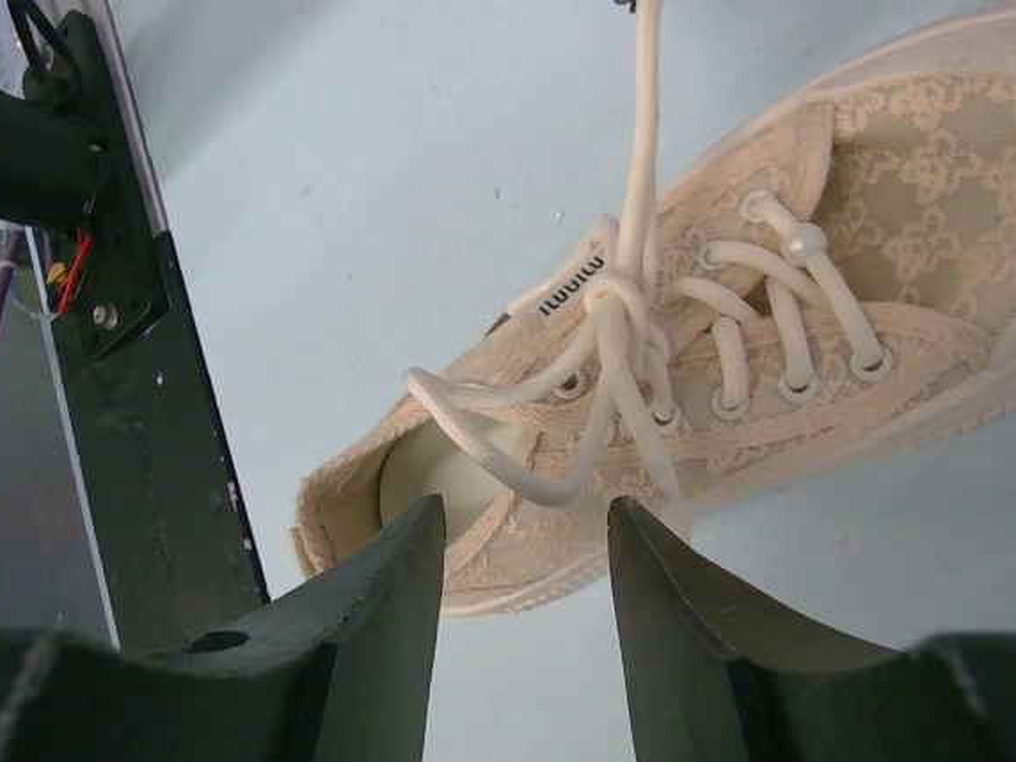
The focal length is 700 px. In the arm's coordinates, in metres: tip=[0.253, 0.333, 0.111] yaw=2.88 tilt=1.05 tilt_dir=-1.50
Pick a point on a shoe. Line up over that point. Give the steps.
Shoe: pixel (903, 205)
Going straight down, the gripper lands at: (580, 503)
Gap right in the image ≈ 0.074 m
Gap up in the image ≈ 0.072 m
Image right, in the arm's axes = (cos(yaw), sin(yaw)) = (cos(2.88), sin(2.88)) = (-0.966, 0.259)
Image up, in the arm's axes = (-sin(yaw), cos(yaw)) = (-0.259, -0.966)
Move = gap right × image right + gap up × image up = 0.074 × (-0.966, 0.259) + 0.072 × (-0.259, -0.966) = (-0.090, -0.050) m
Target = tip + move = (0.253, 0.333) + (-0.090, -0.050) = (0.163, 0.283) m
Length of the move = √((-0.090)² + (-0.050)²) = 0.103 m
Lined up before the move (within 0.02 m)? 0.103 ≥ 0.02, so no
